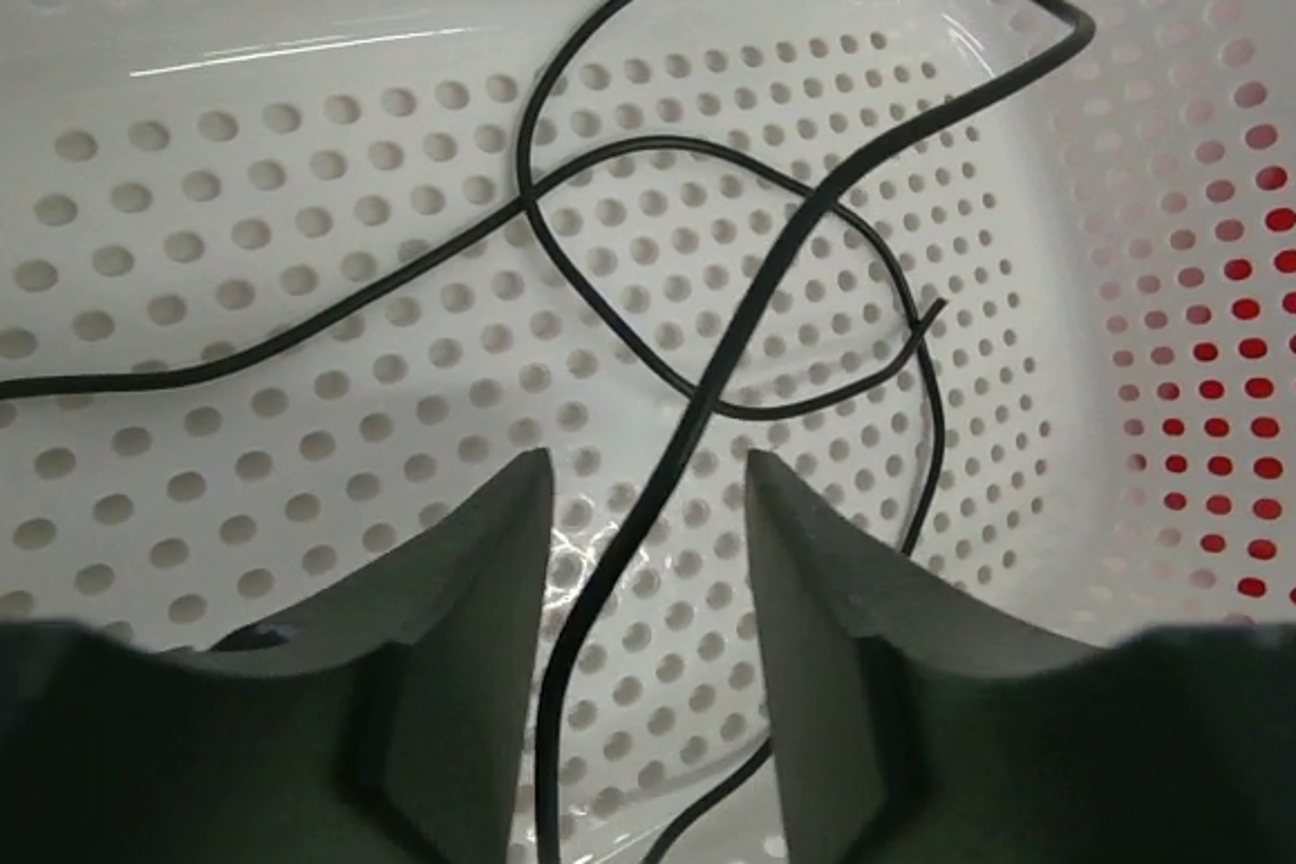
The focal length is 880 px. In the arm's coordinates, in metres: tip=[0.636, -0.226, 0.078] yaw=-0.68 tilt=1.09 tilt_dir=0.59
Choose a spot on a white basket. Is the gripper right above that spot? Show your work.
White basket: at (242, 48)
Going straight down, the gripper lands at: (535, 473)
Offset right in the image ≈ -0.064 m
Offset up in the image ≈ 0.081 m
Image right, in the arm's axes = (cos(yaw), sin(yaw)) = (cos(-0.68), sin(-0.68)) = (0.778, -0.629)
Image up, in the arm's axes = (-sin(yaw), cos(yaw)) = (0.629, 0.778)
Move = offset right * image right + offset up * image up = -0.064 * (0.778, -0.629) + 0.081 * (0.629, 0.778) = (0.001, 0.103) m
Target = tip + move = (0.636, -0.226) + (0.001, 0.103) = (0.637, -0.123) m
Distance to move = sqrt(0.001^2 + 0.103^2) = 0.103 m
Lined up (within 0.02 m)? 0.103 >= 0.02, so no
